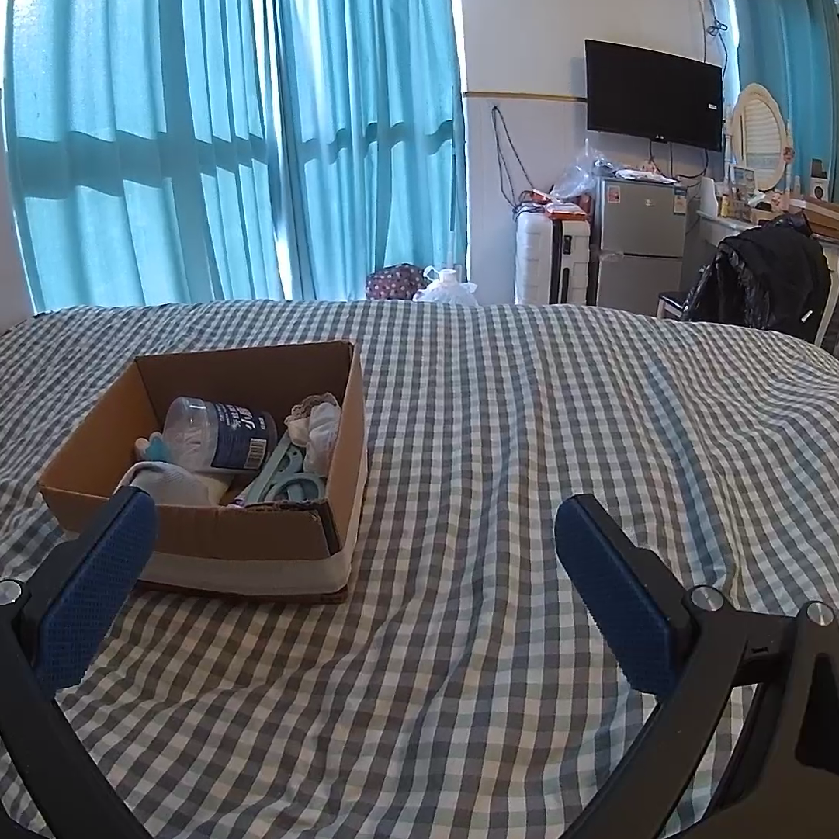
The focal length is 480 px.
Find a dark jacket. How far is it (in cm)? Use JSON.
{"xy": [766, 279], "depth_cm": 92.8}
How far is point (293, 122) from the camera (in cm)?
217.1
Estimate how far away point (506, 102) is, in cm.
191.6
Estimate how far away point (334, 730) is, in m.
0.217
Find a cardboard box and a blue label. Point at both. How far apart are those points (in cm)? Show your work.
Cardboard box: pixel (279, 549), depth ≈ 27.3 cm
Blue label: pixel (244, 434), depth ≈ 39.7 cm
Offset across the image ≈ 7.1 cm
Depth offset = 39.7 - 27.3 = 12.4 cm
Total distance = √(offset across the image² + depth offset²) = √(7.1² + 12.4²) = 14.3 cm
